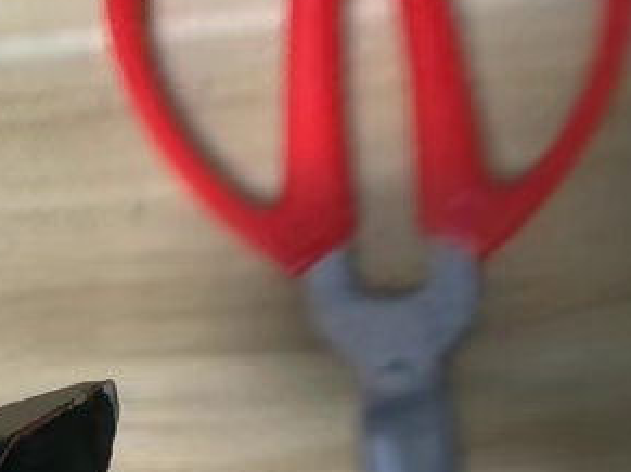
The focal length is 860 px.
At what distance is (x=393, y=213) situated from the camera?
153 millimetres

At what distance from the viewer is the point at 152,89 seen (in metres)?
0.160

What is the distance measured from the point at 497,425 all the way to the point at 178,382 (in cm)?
5.6

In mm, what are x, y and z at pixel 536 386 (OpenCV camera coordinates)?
(37, 25, 141)

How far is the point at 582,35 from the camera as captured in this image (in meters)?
0.157

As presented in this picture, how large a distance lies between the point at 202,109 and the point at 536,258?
0.067m

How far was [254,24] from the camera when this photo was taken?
0.166m

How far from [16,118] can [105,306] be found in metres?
0.041

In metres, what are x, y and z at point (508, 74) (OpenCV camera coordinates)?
(0.035, -0.029, 0.157)

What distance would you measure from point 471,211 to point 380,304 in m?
0.023

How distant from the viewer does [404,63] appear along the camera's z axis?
6.31 inches

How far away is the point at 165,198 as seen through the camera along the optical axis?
159mm

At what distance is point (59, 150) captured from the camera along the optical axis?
16.3 centimetres

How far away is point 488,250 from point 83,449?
0.083 metres

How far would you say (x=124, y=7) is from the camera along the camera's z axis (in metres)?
0.164

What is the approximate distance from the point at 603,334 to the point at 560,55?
0.052 m

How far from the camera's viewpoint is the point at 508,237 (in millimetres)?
149

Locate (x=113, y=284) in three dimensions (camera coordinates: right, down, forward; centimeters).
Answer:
(-3.7, 0.9, 15.5)
